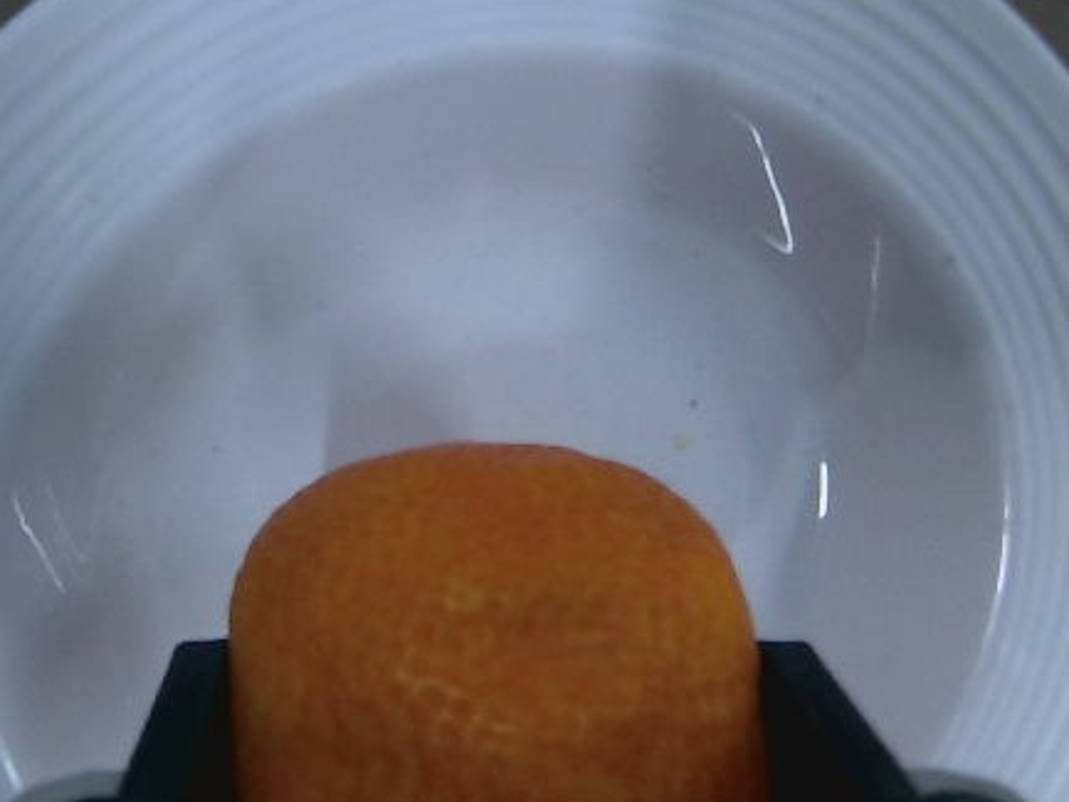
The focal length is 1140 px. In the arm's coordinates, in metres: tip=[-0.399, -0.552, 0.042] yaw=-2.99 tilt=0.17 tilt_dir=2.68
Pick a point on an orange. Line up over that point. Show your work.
Orange: pixel (497, 650)
Going straight down, the gripper lands at: (434, 564)
Gap right in the image ≈ -0.004 m
Gap up in the image ≈ 0.024 m (as if seen from straight overhead; perspective puts the point's pixel below the landing spot)
Image right, in the arm's axes = (cos(yaw), sin(yaw)) = (cos(-2.99), sin(-2.99)) = (-0.989, -0.151)
Image up, in the arm's axes = (-sin(yaw), cos(yaw)) = (0.151, -0.989)
Move = gap right × image right + gap up × image up = -0.004 × (-0.989, -0.151) + 0.024 × (0.151, -0.989) = (0.008, -0.023) m
Target = tip + move = (-0.399, -0.552) + (0.008, -0.023) = (-0.391, -0.575) m
Length of the move = √(0.008² + (-0.023)²) = 0.024 m
Lined up before moving (within 0.02 m)? 0.024 ≥ 0.02, so no
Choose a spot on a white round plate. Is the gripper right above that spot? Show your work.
White round plate: pixel (601, 139)
Going straight down, the gripper lands at: (434, 564)
Gap right in the image ≈ 0.023 m
Gap up in the image ≈ 0.075 m
Image right, in the arm's axes = (cos(yaw), sin(yaw)) = (cos(-2.99), sin(-2.99)) = (-0.989, -0.151)
Image up, in the arm's axes = (-sin(yaw), cos(yaw)) = (0.151, -0.989)
Move = gap right × image right + gap up × image up = 0.023 × (-0.989, -0.151) + 0.075 × (0.151, -0.989) = (-0.011, -0.078) m
Target = tip + move = (-0.399, -0.552) + (-0.011, -0.078) = (-0.410, -0.630) m
Length of the move = √((-0.011)² + (-0.078)²) = 0.079 m
Lined up (within 0.02 m)? 0.079 ≥ 0.02, so no
